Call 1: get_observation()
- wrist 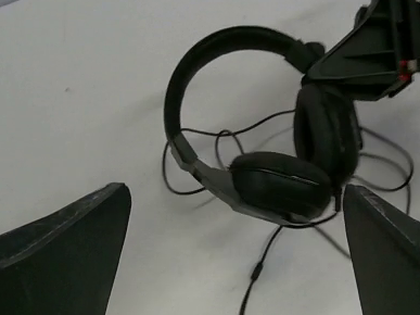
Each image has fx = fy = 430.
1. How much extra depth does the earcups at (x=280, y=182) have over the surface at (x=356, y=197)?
approx. 19.6 cm
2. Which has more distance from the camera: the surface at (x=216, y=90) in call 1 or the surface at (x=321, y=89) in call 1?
the surface at (x=216, y=90) in call 1
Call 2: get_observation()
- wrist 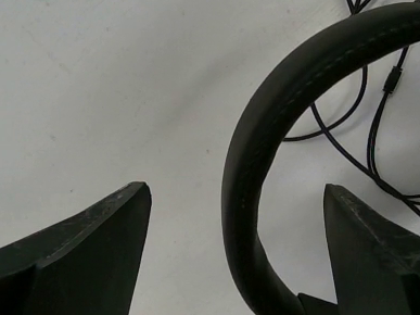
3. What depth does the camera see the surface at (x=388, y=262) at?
approx. 7.7 cm
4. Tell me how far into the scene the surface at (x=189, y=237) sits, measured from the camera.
approx. 38.4 cm
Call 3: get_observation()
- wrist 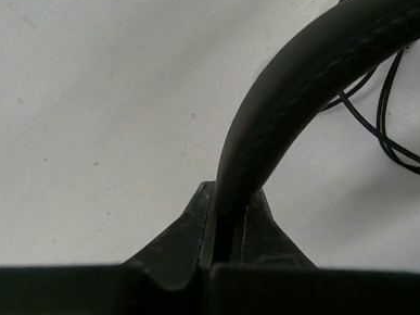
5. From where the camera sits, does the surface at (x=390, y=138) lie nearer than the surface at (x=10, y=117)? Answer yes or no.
yes
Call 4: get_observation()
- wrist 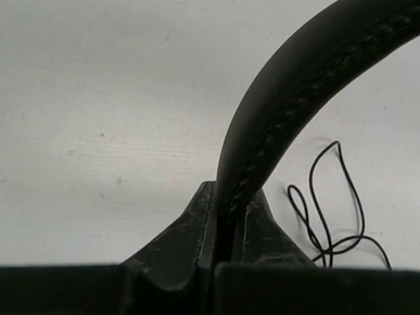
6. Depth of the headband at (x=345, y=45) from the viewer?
approx. 8.9 cm
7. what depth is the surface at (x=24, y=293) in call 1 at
approx. 8.9 cm
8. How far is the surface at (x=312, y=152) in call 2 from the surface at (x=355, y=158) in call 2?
approx. 3.5 cm
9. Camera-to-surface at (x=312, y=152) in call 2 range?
approx. 34.2 cm
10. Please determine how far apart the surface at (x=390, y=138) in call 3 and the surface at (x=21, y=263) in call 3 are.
approx. 34.2 cm
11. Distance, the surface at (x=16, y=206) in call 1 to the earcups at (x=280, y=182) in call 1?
approx. 32.9 cm
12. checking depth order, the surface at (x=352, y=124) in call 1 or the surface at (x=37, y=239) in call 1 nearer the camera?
the surface at (x=37, y=239) in call 1
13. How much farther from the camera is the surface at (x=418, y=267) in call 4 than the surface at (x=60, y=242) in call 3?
12.8 cm
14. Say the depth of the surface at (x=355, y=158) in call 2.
approx. 33.3 cm
